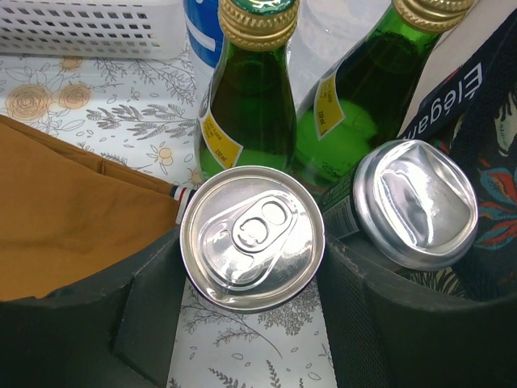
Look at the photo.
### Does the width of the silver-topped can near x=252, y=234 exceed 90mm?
no

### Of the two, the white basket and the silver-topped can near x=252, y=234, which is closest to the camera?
the silver-topped can

